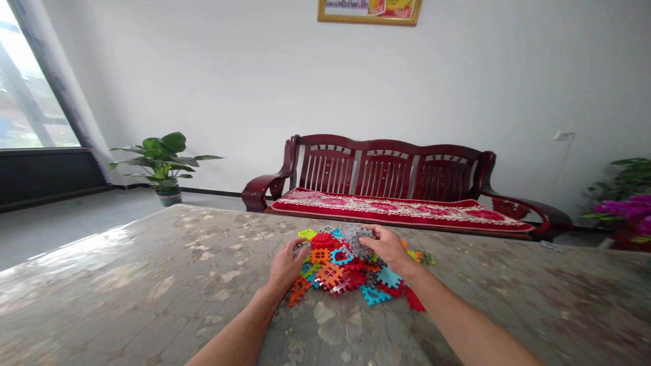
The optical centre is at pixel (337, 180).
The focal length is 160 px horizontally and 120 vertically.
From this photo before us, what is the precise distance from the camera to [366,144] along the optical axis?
53.64 inches

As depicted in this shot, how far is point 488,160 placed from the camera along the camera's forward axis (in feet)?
4.25

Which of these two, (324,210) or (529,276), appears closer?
(529,276)

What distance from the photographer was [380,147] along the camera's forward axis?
4.558ft

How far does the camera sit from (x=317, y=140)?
1356 millimetres

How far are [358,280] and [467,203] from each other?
4.769 feet

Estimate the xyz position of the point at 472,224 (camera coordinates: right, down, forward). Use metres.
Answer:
(0.816, 0.354, 0.967)

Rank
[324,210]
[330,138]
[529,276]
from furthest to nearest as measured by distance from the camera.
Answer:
1. [330,138]
2. [324,210]
3. [529,276]

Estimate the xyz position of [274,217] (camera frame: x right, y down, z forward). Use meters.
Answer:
(-0.256, 0.197, 0.644)

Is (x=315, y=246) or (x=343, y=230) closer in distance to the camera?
(x=343, y=230)

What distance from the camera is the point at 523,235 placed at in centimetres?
92.8

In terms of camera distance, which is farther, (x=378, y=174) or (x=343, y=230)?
(x=378, y=174)

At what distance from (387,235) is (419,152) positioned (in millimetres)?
1289

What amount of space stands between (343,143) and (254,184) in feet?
2.67

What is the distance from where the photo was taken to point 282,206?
97.4 centimetres

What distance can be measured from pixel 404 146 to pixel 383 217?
872 mm

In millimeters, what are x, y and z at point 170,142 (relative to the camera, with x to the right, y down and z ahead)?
(-1432, -440, 1371)

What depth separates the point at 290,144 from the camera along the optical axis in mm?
1336

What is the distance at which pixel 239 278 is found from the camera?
36.5cm

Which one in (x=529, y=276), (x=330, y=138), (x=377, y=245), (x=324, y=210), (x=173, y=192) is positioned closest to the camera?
(x=377, y=245)

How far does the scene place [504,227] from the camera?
3.176ft

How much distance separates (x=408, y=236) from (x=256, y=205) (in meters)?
0.80

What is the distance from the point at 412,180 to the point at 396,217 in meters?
0.64
